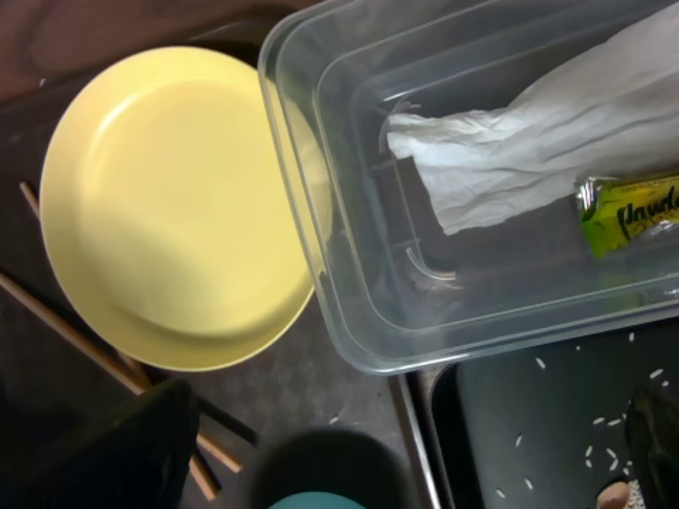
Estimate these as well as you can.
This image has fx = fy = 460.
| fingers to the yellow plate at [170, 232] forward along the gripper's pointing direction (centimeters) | 19.1 |
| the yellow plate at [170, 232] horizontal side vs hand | left |
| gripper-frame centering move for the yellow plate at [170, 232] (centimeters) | left: 14.8, then down: 3.6 |
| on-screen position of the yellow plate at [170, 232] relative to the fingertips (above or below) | above |
